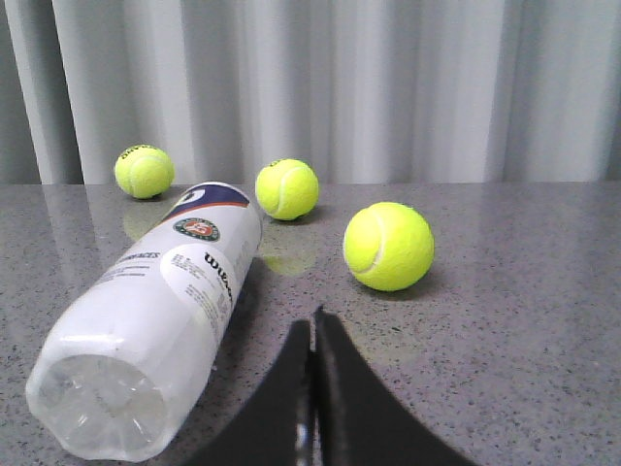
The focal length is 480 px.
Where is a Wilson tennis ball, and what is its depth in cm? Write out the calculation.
Position in the image: (143, 169)
Endpoints: (144, 145), (144, 198)
Apparent size = 198 - 145 = 53 px
True size: about 6.5 cm
Depth = focal length * true size / apparent size = 480 * 6.5 / 53 = 58.9 cm
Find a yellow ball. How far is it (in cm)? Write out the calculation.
Position in the image: (389, 237)
Endpoints: (343, 246), (433, 246)
Apparent size = 433 - 343 = 90 px
True size: about 6.4 cm
Depth = focal length * true size / apparent size = 480 * 6.4 / 90 = 34.1 cm
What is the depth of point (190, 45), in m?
0.608
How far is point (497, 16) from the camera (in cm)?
57.3
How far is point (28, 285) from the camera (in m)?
0.384
